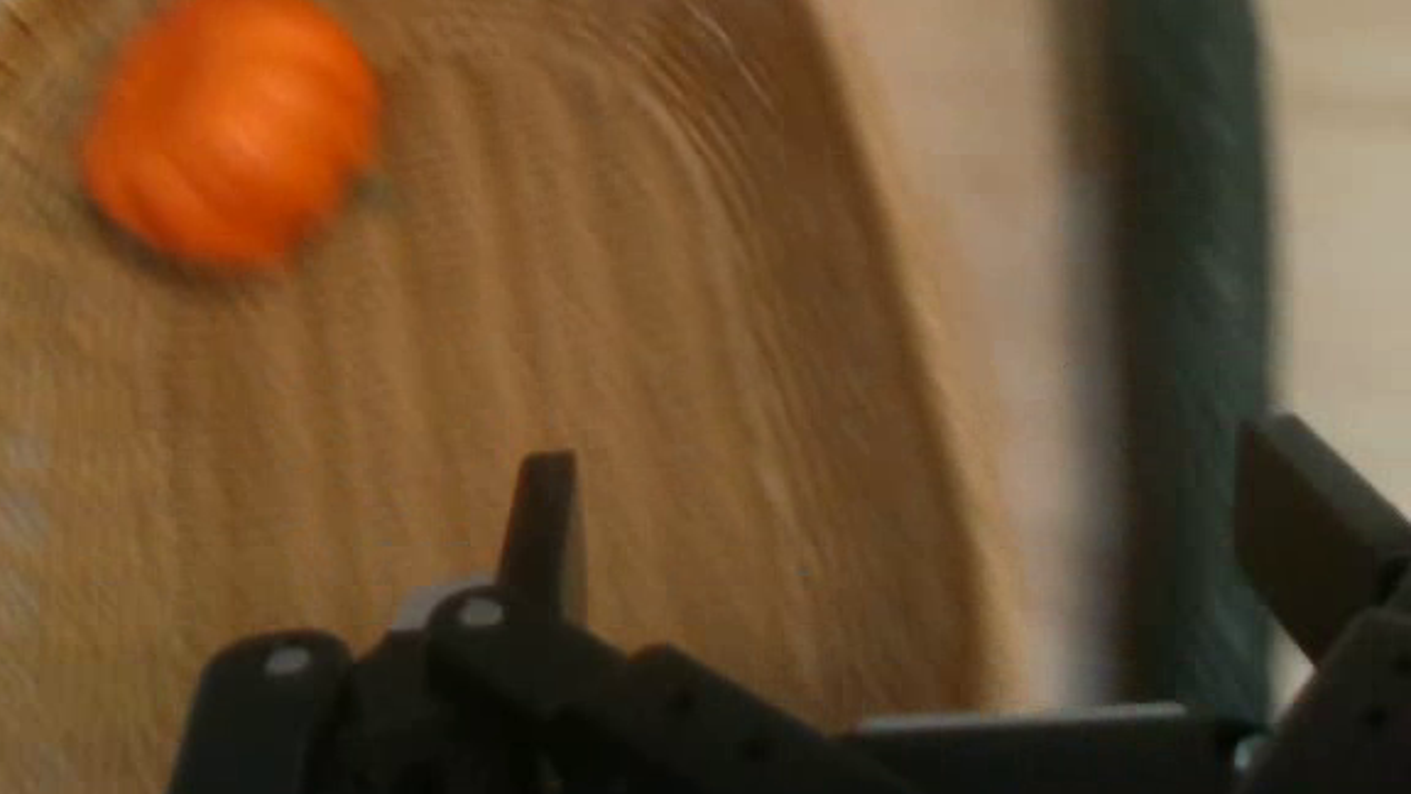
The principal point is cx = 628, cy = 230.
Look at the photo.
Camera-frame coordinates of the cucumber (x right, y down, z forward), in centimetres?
(13.5, -4.3, 36.2)
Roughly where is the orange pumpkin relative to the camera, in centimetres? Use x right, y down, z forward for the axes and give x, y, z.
(-10.2, -2.5, 38.1)
